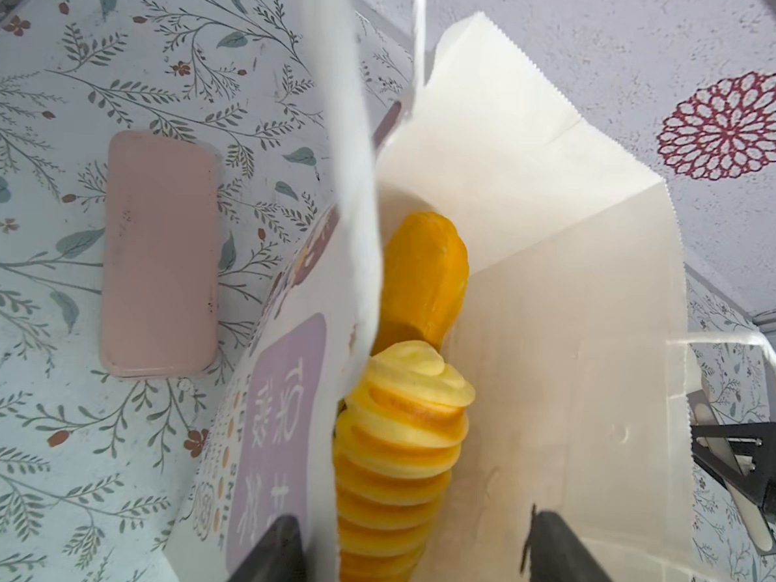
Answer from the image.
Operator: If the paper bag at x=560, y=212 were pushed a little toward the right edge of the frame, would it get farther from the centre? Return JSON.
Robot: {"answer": "yes"}
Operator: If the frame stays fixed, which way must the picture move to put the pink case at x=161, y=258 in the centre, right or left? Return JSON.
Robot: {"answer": "right"}
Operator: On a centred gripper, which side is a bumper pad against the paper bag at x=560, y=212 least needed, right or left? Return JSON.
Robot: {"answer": "left"}
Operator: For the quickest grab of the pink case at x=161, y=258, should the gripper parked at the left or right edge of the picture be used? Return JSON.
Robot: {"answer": "left"}
